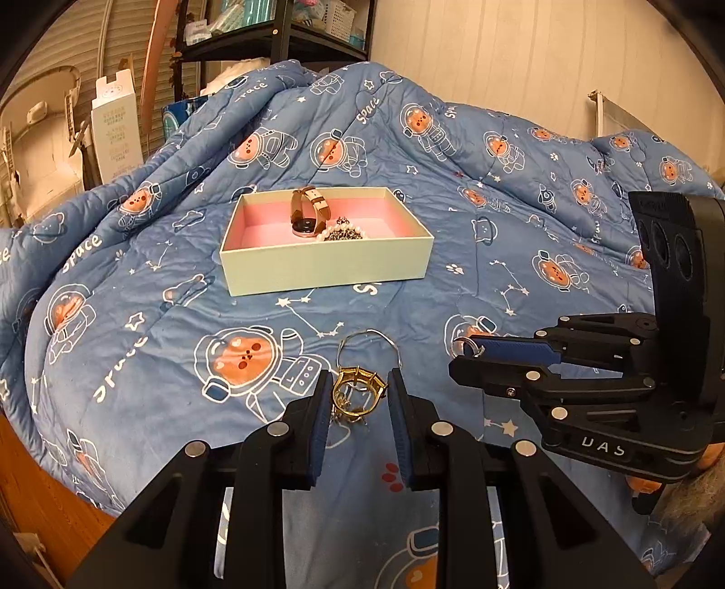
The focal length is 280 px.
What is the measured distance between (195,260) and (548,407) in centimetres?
34.2

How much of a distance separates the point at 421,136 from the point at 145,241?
0.52 meters

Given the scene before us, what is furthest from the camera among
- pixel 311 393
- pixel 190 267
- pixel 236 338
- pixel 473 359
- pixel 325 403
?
pixel 190 267

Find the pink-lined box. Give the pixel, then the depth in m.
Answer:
(317,267), 0.247 m

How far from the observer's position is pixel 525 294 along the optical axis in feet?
0.98

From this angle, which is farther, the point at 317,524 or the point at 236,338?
the point at 236,338

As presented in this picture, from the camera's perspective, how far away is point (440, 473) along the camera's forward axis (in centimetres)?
6.5

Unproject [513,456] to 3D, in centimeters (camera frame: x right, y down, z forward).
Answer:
(4.3, 4.3, 6.3)

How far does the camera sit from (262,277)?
0.780 ft

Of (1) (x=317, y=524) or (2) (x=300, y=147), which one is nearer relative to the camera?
(1) (x=317, y=524)

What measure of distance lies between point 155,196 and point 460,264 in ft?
1.44

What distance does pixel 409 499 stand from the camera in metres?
0.13

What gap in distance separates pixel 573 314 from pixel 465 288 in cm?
15.9

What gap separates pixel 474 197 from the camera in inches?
19.47

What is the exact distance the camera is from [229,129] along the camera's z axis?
1.185 ft

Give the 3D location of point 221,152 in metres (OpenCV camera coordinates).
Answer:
(-0.243, -0.265, 0.385)

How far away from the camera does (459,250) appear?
345 millimetres

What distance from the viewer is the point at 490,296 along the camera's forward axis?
29.0 cm
